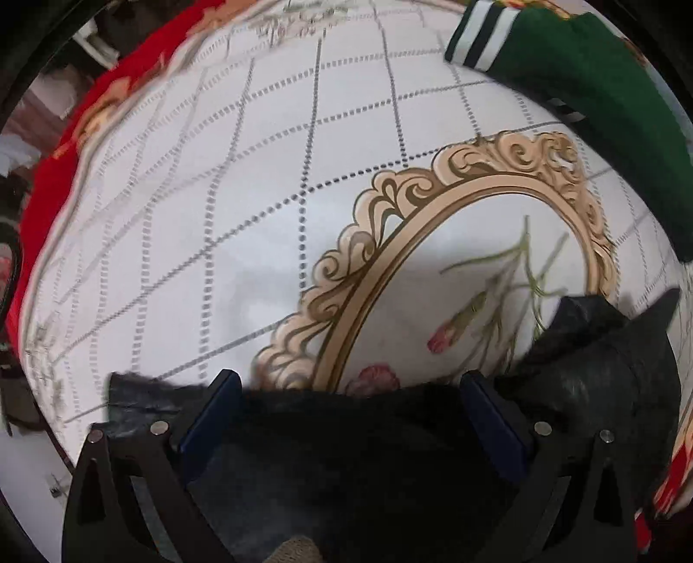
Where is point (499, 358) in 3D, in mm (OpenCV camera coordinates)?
(76, 34, 119)

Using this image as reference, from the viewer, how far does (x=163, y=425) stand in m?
0.061

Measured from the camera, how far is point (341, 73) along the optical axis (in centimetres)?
13.5

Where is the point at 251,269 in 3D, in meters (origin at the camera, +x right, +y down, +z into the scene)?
(-0.049, -0.011, 0.120)

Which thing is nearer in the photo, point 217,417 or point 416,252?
point 217,417

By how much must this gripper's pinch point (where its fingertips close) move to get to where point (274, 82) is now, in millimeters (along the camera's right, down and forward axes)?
(-55, -183, 6)

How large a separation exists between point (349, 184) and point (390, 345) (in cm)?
8.1

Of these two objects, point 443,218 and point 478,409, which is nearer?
point 478,409

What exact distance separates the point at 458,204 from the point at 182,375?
0.173m

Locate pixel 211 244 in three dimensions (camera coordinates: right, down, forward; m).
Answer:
(-0.074, -0.025, 0.123)

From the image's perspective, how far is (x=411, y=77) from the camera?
13.4 centimetres

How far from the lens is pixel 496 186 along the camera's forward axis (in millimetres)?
127

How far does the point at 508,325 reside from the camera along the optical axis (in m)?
0.120

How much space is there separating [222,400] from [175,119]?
20.4cm

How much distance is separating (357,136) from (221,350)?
0.133 metres

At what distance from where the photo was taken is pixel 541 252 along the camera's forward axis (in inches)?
4.77

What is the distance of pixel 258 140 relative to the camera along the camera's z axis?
130 millimetres

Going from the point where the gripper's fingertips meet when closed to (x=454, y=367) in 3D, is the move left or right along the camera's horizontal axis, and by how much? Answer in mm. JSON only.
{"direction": "right", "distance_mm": 50}

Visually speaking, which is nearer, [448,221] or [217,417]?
[217,417]

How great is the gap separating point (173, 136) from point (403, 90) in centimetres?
16.6

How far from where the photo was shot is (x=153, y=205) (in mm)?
128

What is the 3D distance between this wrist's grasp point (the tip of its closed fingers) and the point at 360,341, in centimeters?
1.6

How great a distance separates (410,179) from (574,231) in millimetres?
114

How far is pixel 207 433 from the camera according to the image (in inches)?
2.75
